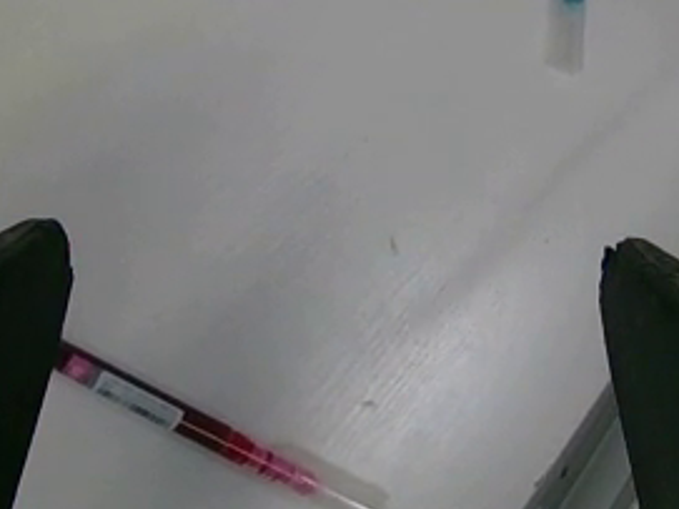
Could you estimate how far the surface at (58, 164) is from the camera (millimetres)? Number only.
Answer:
318
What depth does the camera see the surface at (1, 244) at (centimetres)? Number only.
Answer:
14
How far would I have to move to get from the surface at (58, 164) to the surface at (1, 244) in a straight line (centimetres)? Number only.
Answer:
19
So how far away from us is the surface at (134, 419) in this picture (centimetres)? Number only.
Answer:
32
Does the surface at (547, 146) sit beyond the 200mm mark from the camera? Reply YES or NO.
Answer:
YES
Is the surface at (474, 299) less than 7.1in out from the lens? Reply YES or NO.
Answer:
NO
